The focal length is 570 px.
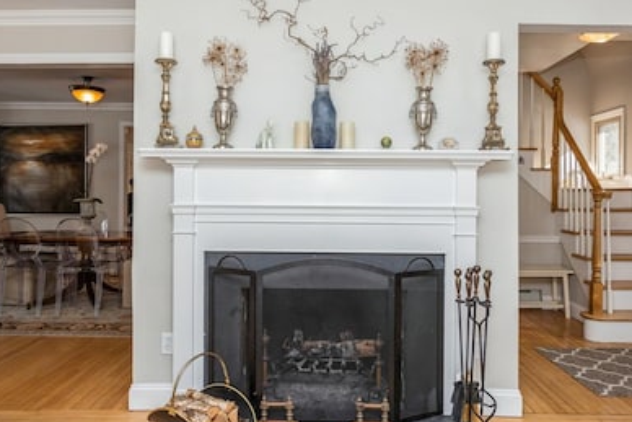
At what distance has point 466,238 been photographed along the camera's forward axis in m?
2.99

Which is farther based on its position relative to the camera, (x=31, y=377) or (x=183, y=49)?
(x=31, y=377)

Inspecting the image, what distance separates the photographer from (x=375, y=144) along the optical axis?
10.2 ft

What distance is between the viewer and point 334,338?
2.96 metres

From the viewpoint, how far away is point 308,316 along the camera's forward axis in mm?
2959

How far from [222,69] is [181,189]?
0.69 m

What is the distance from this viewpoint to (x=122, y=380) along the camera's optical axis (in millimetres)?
3699

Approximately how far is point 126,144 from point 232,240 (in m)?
5.47

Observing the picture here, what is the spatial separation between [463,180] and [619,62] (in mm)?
4148

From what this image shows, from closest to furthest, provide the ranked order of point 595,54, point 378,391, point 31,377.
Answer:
point 378,391 < point 31,377 < point 595,54

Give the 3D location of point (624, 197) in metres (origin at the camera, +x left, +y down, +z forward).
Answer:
(-3.09, -0.13, 5.66)

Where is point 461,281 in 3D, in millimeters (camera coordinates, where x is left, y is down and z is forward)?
(-774, 368, 3037)

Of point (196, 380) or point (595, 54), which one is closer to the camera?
point (196, 380)

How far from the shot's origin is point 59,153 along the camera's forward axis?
795 cm

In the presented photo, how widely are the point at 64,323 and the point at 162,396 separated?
241cm

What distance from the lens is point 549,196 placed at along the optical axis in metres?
6.01

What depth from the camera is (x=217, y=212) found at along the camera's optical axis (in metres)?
3.05

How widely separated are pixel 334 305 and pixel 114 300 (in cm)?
392

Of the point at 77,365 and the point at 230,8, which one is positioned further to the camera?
the point at 77,365

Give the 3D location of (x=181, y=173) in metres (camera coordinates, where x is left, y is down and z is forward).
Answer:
(0.71, -0.20, 3.03)

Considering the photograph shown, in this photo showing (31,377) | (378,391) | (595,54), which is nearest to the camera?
(378,391)

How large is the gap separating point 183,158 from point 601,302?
3705 mm

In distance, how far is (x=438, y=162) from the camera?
2.97m
